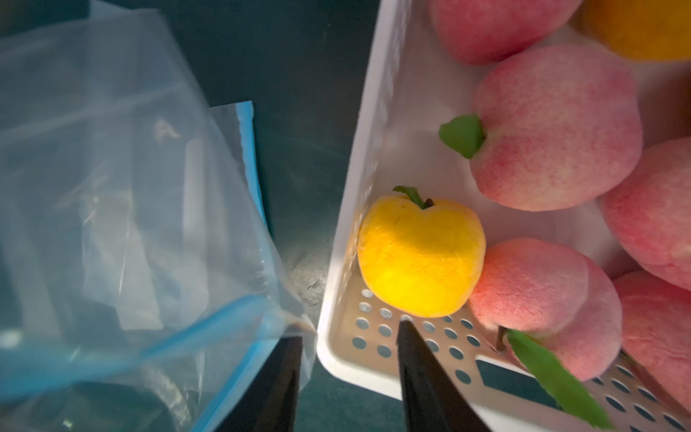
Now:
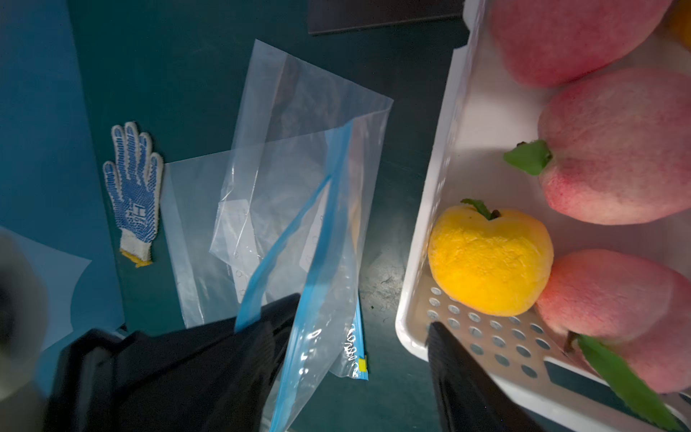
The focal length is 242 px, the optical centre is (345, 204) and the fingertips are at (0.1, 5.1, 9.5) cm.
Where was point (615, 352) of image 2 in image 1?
[544, 346]
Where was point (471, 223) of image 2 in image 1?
[404, 213]
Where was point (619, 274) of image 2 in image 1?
[546, 262]
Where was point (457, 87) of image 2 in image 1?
[388, 44]
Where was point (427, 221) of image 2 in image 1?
[354, 213]
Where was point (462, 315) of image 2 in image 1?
[394, 320]
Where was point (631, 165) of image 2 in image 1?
[565, 143]
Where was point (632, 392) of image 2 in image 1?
[561, 387]
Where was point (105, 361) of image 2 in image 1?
out of view
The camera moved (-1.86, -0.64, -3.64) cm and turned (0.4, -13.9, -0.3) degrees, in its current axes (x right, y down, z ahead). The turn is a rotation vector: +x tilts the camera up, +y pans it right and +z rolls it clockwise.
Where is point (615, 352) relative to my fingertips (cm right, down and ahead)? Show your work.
Match in image 1: (544, 346)
Lens distortion: small
With the camera's turn undone = (544, 346) rotated by (-0.4, 13.9, 0.3) degrees = (670, 392)
Disparity in x = 670 − 615 = 55 px
Pixels from centre = 670 − 345 = 325 px
Depth = (focal length × move right − pixels from centre × move ahead) / disparity = (242 × (-1.86) − 325 × (-3.64)) / 55 = (-450.12 − (-1183)) / 55 = 732.88 / 55 = 13.3 cm
Right of the camera ≈ 14.8 cm
Down from the camera ≈ 7.7 cm
Offset = (right, down, depth) − fingertips = (14.8, 7.7, 13.3) − (0.1, 5.1, 9.5) = (14.7, 2.6, 3.8) cm
Would the fingertips close on that exact spot? no
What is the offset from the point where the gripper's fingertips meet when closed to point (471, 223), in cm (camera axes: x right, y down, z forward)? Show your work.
Match in image 1: (404, 213)
Lens distortion: small
With the camera's turn undone = (404, 213) rotated by (-0.4, 13.9, 0.3) degrees = (471, 216)
Disparity in y = 216 − 223 = -7 px, too small to triangulate
Estimated depth ≈ 16.3 cm
Right of the camera = (x − centre x) × depth / focal length = (471 − 345) × 16.3 / 242 = 8.5 cm
Down from the camera = (y − centre y) × depth / focal length = (223 − 204) × 16.3 / 242 = 1.3 cm
Offset = (right, down, depth) − fingertips = (8.5, 1.3, 16.3) − (0.1, 5.1, 9.5) = (8.4, -3.8, 6.8) cm
Would the fingertips close on that exact spot? no
